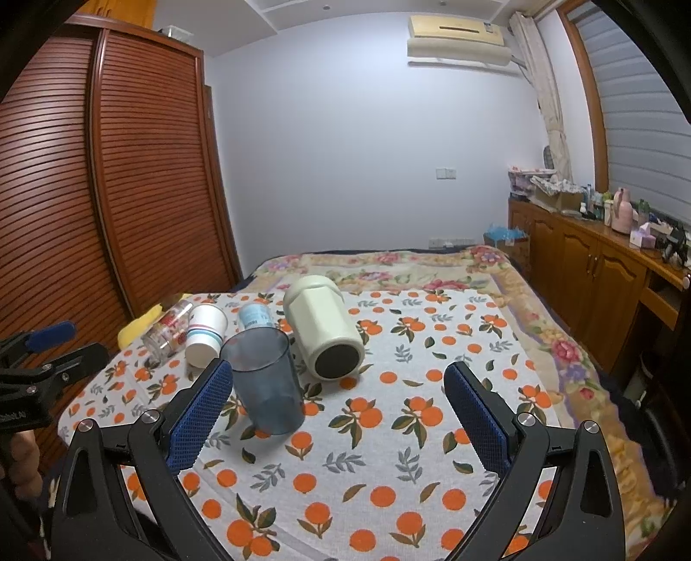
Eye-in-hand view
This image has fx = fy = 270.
The distance from the camera to the spot at <388, 233> comes out to 2.22 m.
The distance from the camera to the spot at <397, 108> comes out to 1.75 m.
The distance from the camera to the spot at <285, 206> comes out to 2.25 m.
The distance from the camera to the spot at <558, 294> comes out to 1.24 m.
The distance from the camera to the spot at <415, 487> comes out to 0.17 m.
The distance from the camera to the spot at <321, 253> comes out to 1.57 m.
By my estimate, the spot at <336, 508> is 0.16 m from the camera.
